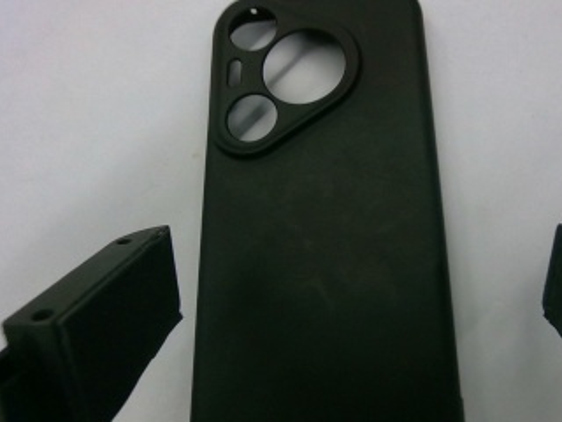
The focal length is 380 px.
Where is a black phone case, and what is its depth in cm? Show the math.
Location: (322, 255)
Endpoints: (204, 211), (441, 211)
Apparent size = 441 - 204 = 237 px
Physical size ≈ 7.7 cm
Depth = focal length · physical size / apparent size = 380 · 7.7 / 237 = 12.3 cm
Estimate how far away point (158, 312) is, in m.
0.083
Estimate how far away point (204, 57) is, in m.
0.156
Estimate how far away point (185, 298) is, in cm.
12.9
